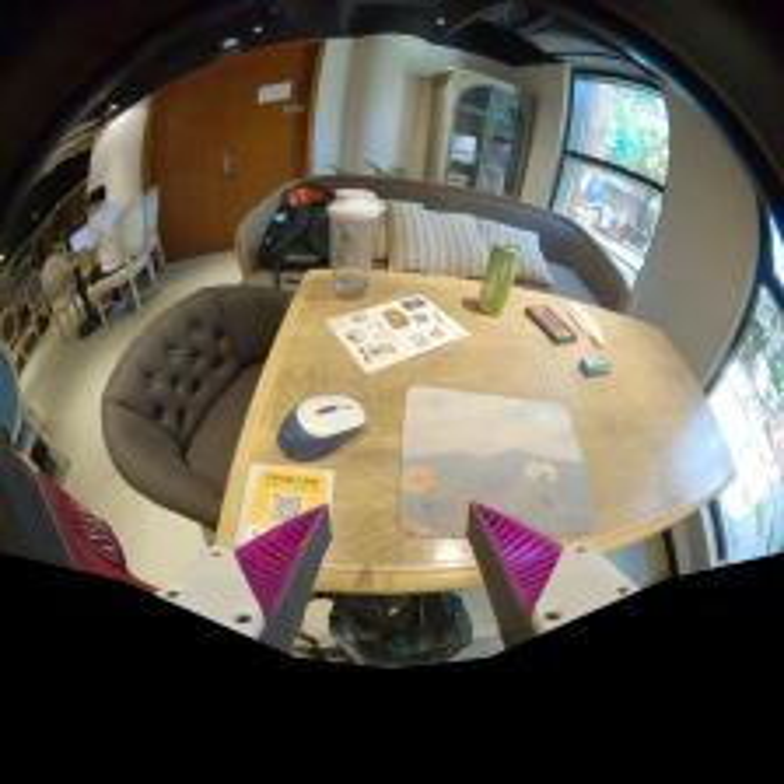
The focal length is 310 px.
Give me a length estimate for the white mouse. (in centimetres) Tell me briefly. Best guess, 10.6 centimeters.
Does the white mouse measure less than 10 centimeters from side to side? yep
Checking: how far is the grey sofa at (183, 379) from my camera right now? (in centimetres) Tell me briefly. 62.8 centimeters from the camera.
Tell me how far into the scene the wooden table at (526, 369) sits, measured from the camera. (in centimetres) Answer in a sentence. It's about 49.1 centimeters away.
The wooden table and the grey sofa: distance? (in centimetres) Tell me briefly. 75.9 centimeters
